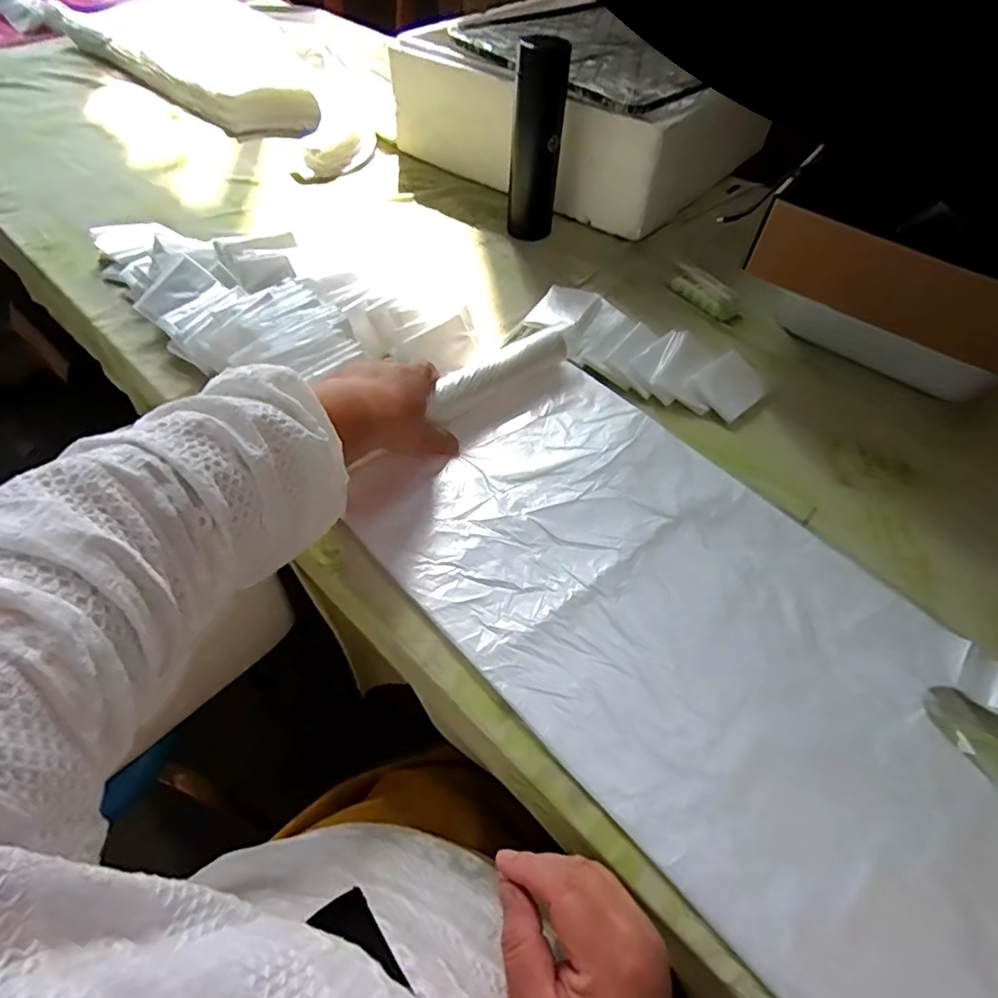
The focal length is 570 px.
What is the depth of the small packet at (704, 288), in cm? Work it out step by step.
Endpoints: (675, 273), (739, 314)
Physical size ≈ 9.6 cm
Size in pixels = sqrt((739 - 675)^2 + (314 - 273)^2) = 76 px
Distance from the camera = focal length * physical size / size in pixels = 570 * 9.6 / 76 = 72.0 cm
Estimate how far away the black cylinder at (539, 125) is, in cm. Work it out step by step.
Endpoints: (547, 35), (530, 242)
Physical size ≈ 27.0 cm
Size in pixels = sqrt((547 - 530)^2 + (242 - 35)^2) = 208 px
Distance from the camera = focal length * physical size / size in pixels = 570 * 27.0 / 208 = 74.0 cm
